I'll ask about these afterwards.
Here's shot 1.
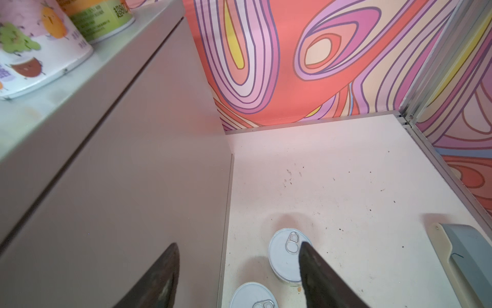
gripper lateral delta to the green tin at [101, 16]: 124 mm left
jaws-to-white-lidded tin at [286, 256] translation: 84 mm right, 179 mm down, 117 mm forward
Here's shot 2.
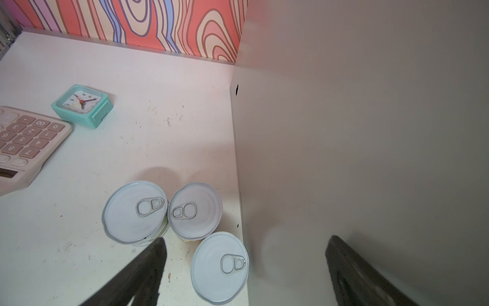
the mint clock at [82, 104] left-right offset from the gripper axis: 289 mm left
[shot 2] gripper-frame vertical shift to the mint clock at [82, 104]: 18 mm up
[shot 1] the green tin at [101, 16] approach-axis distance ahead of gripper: 140 mm
